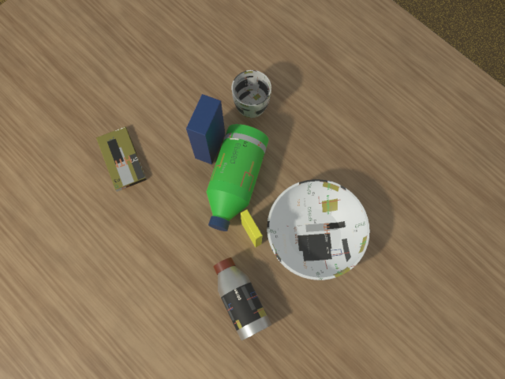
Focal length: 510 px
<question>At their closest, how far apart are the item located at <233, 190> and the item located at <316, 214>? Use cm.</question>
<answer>3.5</answer>
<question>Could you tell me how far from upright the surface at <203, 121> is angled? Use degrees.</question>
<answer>90</answer>
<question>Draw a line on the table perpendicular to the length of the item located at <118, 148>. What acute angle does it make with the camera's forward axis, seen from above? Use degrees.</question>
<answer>67</answer>
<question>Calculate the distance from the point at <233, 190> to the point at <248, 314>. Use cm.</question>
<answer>17.5</answer>
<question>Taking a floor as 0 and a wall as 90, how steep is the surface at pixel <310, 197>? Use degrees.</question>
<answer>42</answer>
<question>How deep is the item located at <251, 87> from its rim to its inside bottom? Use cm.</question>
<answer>5.4</answer>
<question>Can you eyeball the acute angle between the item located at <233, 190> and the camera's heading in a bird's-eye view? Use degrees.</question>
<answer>16</answer>
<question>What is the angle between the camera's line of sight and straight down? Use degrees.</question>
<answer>16</answer>
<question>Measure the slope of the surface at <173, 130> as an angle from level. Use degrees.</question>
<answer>0</answer>
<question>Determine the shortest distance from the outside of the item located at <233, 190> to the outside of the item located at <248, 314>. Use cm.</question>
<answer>3.9</answer>
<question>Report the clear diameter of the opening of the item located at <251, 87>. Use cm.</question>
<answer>5.8</answer>
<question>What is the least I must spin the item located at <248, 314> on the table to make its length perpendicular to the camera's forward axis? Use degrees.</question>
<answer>63</answer>
